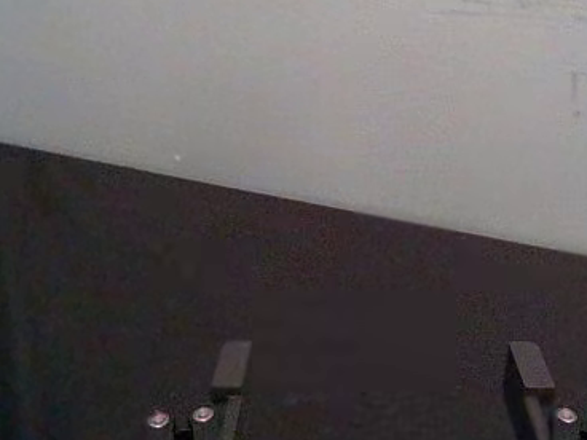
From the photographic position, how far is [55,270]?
369mm

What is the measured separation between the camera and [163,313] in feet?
1.122

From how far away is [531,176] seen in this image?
37.3 centimetres

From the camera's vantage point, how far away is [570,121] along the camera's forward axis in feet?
1.137

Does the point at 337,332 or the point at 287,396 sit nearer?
the point at 287,396

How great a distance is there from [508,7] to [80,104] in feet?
0.990

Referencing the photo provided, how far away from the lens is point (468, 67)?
34.9cm

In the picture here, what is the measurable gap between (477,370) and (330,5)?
0.707ft

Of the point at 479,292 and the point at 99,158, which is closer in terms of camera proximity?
the point at 479,292

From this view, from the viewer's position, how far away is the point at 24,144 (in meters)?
0.497

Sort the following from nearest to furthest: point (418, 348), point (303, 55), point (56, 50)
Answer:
point (418, 348) → point (303, 55) → point (56, 50)

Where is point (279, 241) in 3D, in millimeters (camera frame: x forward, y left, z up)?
(392, 8, -13)

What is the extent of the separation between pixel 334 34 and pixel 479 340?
0.192 metres

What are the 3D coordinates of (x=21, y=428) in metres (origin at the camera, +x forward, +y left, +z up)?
(0.286, 0.115, -0.088)

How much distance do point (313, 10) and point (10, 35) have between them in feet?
0.738

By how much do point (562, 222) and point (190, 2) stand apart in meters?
0.270

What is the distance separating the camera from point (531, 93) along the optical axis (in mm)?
345

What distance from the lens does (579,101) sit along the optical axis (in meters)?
0.338

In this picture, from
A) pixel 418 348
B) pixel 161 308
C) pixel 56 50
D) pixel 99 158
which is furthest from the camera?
pixel 99 158

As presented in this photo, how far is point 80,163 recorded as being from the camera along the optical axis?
46.4cm

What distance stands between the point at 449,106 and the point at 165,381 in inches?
8.55

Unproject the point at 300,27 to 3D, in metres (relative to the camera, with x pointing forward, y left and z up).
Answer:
(0.370, -0.004, 0.115)

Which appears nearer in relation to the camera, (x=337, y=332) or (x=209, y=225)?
(x=337, y=332)
